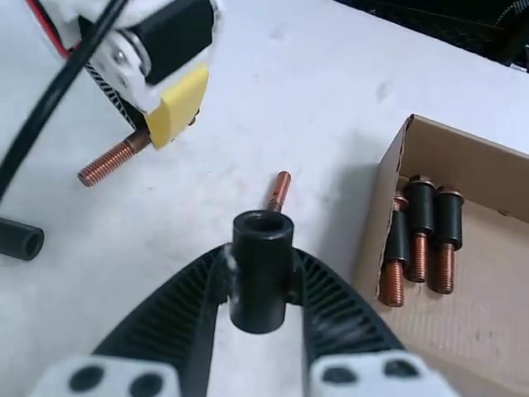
More than 1.4 inches wide: is that true of the upright black sleeve at <261, 249>? Return a boolean.
False

Measure the upright black sleeve at <261, 249> for me, longest side. (in inches)
1.6

Checking: how far is the loose bolt at <280, 189> from my camera right now? (in inches)
9.5

